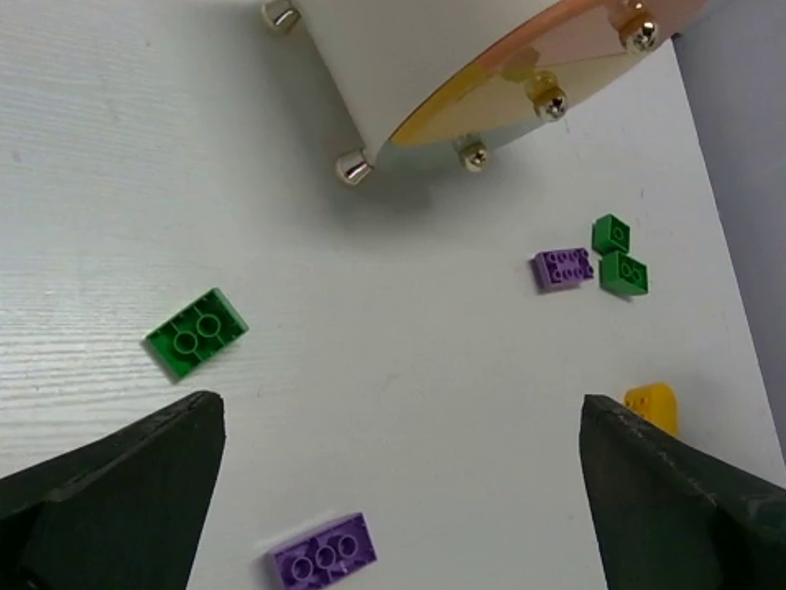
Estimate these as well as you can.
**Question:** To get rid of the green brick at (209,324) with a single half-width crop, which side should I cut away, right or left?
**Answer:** left

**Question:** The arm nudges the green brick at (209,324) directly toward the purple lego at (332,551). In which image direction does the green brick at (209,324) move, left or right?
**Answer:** right

